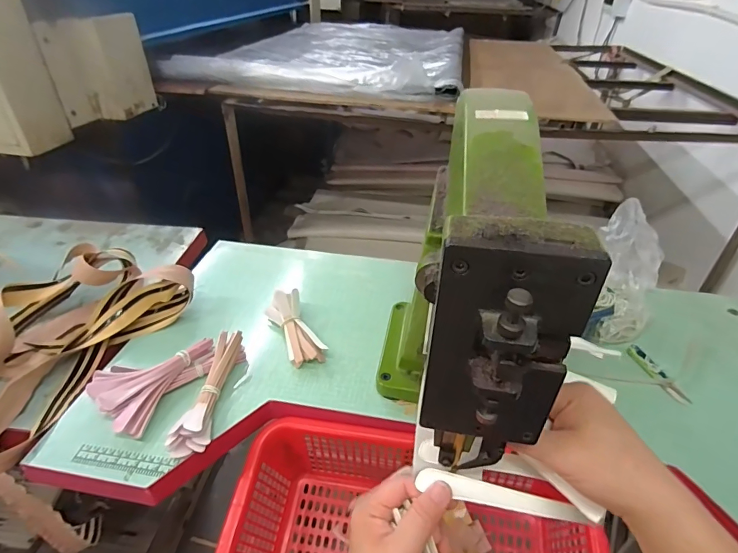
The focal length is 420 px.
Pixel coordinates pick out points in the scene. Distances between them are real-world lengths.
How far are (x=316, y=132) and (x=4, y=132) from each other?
1229 millimetres

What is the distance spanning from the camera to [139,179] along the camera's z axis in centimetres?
145.1

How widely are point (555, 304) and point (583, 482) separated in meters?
0.142

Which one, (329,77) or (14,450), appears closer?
(14,450)

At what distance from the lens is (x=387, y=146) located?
245.8cm

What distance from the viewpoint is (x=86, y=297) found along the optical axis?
74.2 cm

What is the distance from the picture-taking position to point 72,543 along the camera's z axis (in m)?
0.683

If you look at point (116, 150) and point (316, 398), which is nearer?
point (316, 398)

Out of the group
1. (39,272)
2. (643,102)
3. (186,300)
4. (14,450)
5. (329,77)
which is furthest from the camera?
(643,102)

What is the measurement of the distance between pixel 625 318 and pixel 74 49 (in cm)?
137.3

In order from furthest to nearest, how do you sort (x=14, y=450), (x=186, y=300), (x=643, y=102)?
1. (x=643, y=102)
2. (x=186, y=300)
3. (x=14, y=450)

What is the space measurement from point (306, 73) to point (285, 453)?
1139mm

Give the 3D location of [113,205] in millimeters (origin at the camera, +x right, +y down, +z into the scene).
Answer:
(-886, -247, 1472)

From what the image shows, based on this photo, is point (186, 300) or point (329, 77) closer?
point (186, 300)

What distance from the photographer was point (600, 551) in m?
0.448

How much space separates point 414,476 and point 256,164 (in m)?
1.792

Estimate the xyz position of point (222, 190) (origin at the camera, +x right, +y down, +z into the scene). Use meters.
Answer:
(-0.600, -0.349, 1.730)

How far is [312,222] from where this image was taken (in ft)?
5.994

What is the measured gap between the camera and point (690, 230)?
1.466 meters

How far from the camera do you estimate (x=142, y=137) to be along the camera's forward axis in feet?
4.531

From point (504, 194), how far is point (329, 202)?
1.957m

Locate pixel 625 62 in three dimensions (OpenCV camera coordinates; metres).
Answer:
(1.322, -1.104, 2.182)

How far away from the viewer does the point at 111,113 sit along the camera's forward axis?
119.0cm
